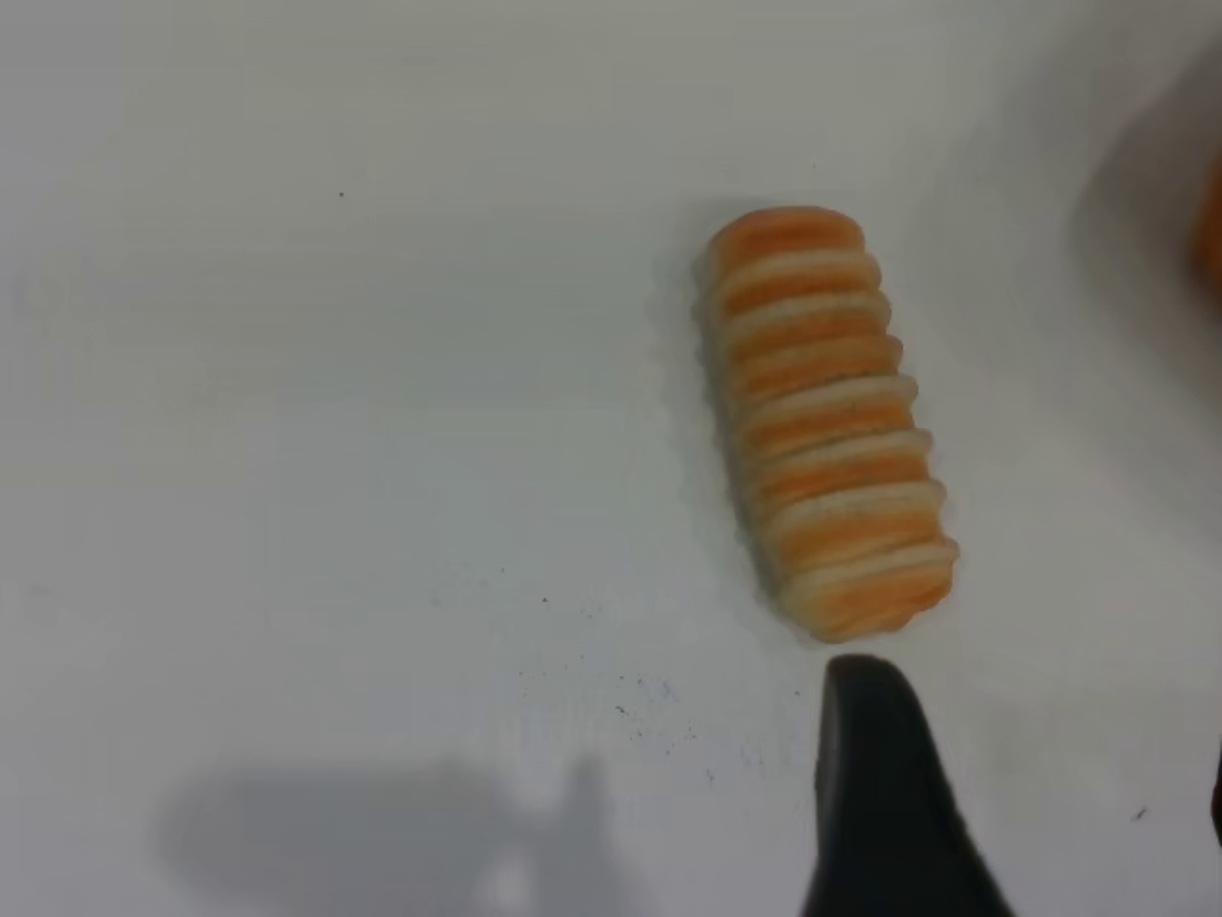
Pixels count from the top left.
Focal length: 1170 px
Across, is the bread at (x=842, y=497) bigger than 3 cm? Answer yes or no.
Yes.
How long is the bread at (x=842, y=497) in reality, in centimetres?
Approximately 12.1 cm.
